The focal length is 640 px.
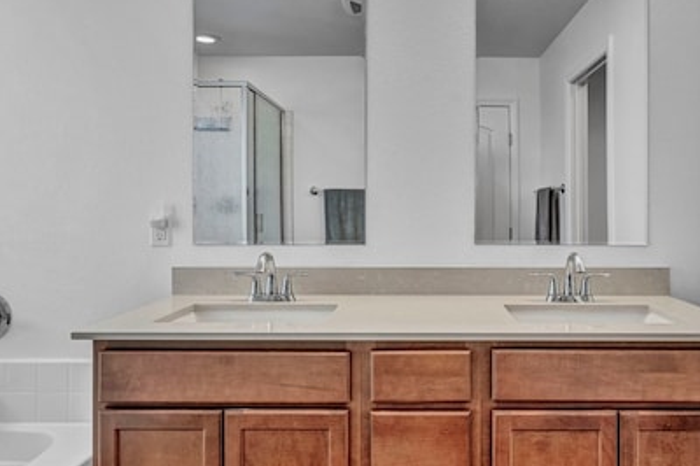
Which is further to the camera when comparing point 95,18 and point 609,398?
point 95,18

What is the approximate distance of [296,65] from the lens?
7.17 feet

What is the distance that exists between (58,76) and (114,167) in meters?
0.36

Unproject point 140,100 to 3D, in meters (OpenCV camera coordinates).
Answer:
(-0.70, -0.45, 2.24)

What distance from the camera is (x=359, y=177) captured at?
217 cm

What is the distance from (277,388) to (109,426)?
0.42 meters

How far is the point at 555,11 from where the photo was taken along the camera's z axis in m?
2.07

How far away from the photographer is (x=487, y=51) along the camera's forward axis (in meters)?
2.09

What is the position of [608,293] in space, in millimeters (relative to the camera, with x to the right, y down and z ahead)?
(873, 204, 2068)

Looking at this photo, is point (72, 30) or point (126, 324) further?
point (72, 30)

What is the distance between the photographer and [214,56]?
7.25 feet

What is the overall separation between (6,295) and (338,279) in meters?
1.13

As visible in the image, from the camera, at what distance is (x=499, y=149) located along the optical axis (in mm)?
2104

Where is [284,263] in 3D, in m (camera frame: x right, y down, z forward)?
(-0.22, 0.10, 2.20)

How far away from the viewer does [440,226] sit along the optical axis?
2.14 metres

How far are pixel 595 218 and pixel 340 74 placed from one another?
1.00 meters

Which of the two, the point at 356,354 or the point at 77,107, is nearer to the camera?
the point at 356,354

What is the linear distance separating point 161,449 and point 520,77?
1536 mm

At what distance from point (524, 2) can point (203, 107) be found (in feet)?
3.75

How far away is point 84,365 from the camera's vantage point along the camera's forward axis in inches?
89.2

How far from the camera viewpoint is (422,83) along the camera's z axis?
2.13m
